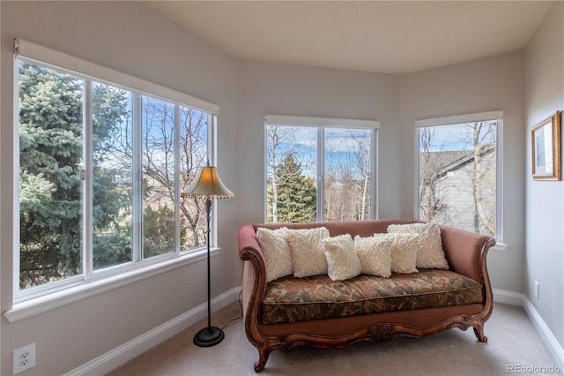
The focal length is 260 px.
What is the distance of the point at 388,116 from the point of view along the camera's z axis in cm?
327

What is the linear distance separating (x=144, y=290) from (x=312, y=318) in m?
1.28

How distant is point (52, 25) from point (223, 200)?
5.81 feet

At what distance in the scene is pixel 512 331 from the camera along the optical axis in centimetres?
216

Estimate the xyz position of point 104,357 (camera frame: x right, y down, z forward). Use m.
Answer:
(-1.18, 1.12, 1.69)

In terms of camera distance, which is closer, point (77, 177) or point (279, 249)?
point (77, 177)

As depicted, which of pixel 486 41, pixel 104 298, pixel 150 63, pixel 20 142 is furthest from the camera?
pixel 486 41

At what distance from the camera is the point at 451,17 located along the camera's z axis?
2096 millimetres

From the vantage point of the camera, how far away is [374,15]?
2.08m

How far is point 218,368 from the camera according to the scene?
1754 mm

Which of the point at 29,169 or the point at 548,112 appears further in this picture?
the point at 548,112

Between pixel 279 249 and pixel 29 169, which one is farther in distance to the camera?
pixel 279 249

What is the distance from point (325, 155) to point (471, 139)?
5.48 feet

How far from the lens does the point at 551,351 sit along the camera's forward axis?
6.13ft

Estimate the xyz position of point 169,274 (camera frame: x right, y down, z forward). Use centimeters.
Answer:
(-94, 72, 213)

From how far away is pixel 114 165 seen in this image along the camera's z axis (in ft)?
6.05

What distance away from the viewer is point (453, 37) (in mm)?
2404

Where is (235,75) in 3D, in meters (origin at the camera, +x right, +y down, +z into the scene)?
(-0.52, -1.25, 2.85)

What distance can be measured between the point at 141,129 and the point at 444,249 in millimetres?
2849

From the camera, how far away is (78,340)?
1.58 m

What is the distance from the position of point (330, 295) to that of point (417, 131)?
245 cm

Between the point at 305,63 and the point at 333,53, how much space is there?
1.20ft

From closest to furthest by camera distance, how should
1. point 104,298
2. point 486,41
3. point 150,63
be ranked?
point 104,298
point 150,63
point 486,41
